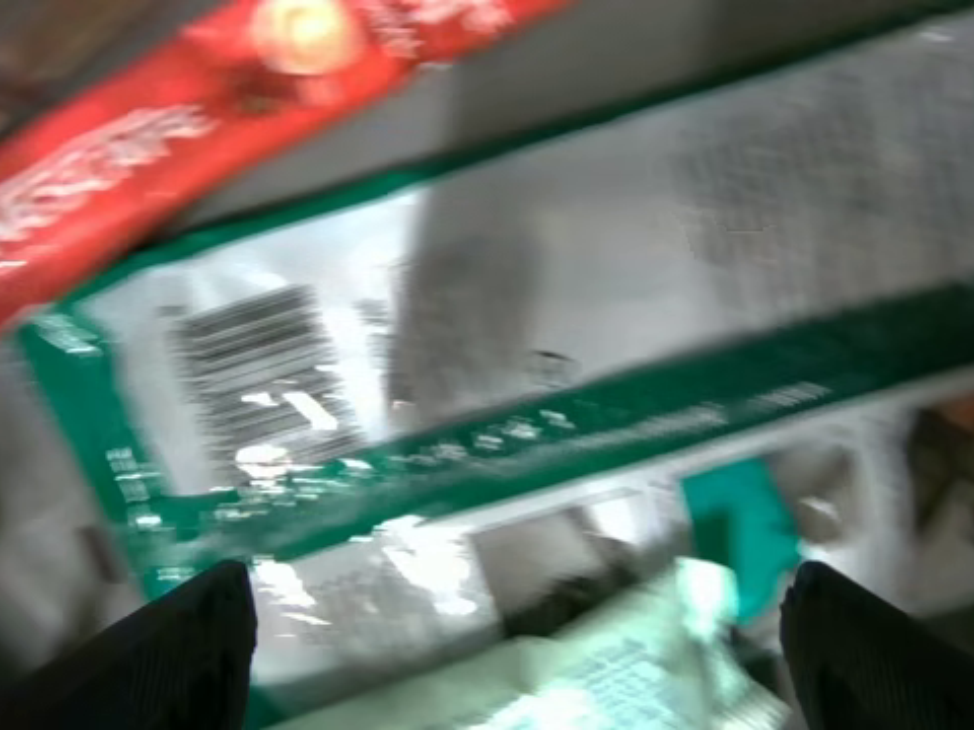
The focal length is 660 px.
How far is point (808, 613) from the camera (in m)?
0.09
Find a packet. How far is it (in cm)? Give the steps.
Pixel: (281, 63)
Edges: (138, 62), (212, 184)
Apparent span = sqrt((212 - 138)**2 + (184 - 62)**2) = 143 px
Actual span ~ 2.6 cm
Distance = focal length * actual span / apparent span = 660 * 2.6 / 143 = 12.0 cm
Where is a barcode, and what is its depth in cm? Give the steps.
Pixel: (254, 347)
Edges: (237, 304), (290, 464)
Apparent span = sqrt((290 - 237)**2 + (464 - 304)**2) = 169 px
Actual span ~ 3.6 cm
Distance = focal length * actual span / apparent span = 660 * 3.6 / 169 = 14.1 cm
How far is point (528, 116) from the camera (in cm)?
13.6
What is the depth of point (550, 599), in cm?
15.2
